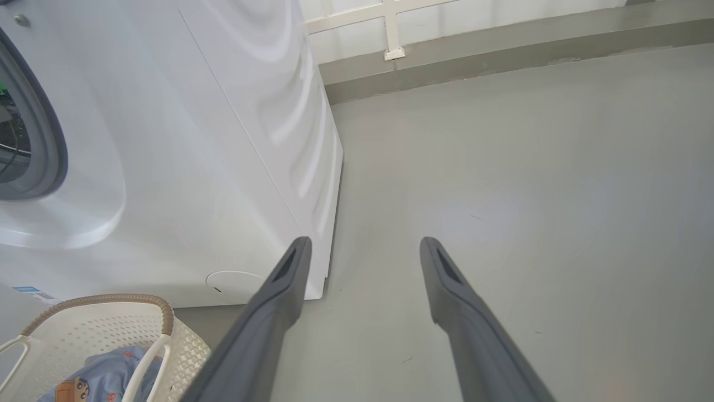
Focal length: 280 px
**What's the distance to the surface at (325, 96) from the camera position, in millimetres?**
580 mm from the camera.

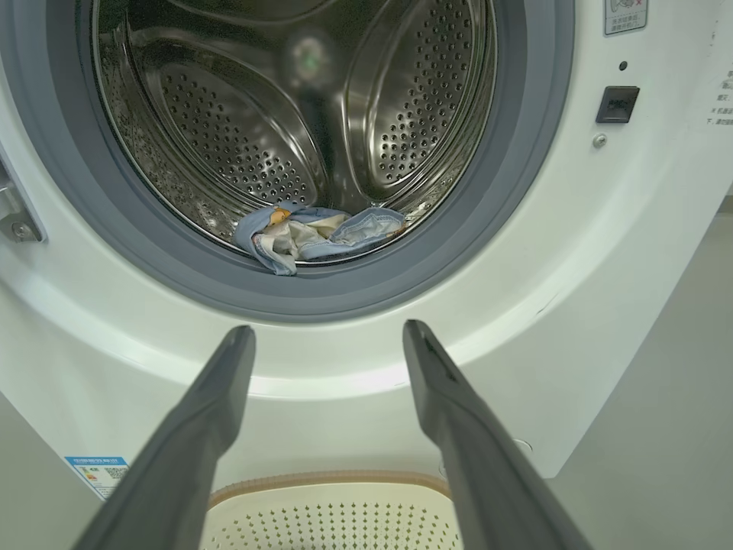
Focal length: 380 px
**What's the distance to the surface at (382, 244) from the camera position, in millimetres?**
337 mm from the camera.

